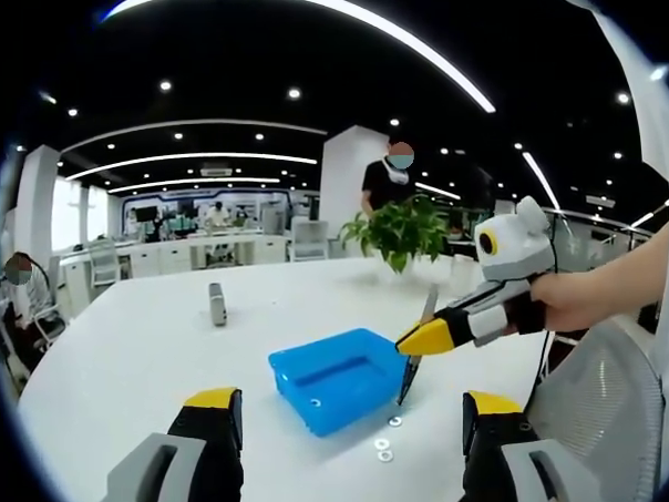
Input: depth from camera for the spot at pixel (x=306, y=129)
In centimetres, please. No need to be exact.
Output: 360 centimetres.
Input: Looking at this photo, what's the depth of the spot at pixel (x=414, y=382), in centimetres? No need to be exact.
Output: 29 centimetres.
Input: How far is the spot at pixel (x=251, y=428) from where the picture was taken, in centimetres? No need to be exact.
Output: 20 centimetres.
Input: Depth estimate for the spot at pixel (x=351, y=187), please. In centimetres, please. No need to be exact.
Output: 320 centimetres.
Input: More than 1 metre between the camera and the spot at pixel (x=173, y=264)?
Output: Yes.
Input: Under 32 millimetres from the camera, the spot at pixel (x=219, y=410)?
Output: No.
